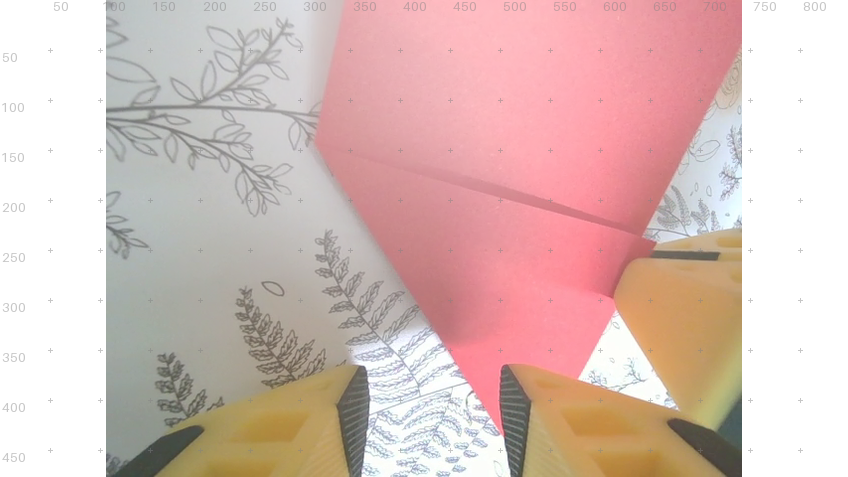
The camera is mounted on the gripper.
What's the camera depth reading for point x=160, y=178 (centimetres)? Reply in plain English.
Close to 6.5 cm.
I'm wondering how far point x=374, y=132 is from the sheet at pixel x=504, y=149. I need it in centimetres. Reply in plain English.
That's roughly 3.0 cm.
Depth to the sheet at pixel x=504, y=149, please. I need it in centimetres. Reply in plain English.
About 8.9 cm.
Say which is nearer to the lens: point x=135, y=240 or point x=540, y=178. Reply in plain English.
It looks like point x=135, y=240 is nearer.
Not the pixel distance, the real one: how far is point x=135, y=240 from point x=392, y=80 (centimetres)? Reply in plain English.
Roughly 5.4 cm.
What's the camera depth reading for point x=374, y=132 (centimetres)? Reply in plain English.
About 7.9 cm from the camera.
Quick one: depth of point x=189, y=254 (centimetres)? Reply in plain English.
Close to 7.0 cm.
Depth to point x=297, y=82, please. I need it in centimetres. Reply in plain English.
Point x=297, y=82 sits about 7.3 cm away.
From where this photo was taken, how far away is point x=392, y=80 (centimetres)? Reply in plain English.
Looks like 7.6 cm.
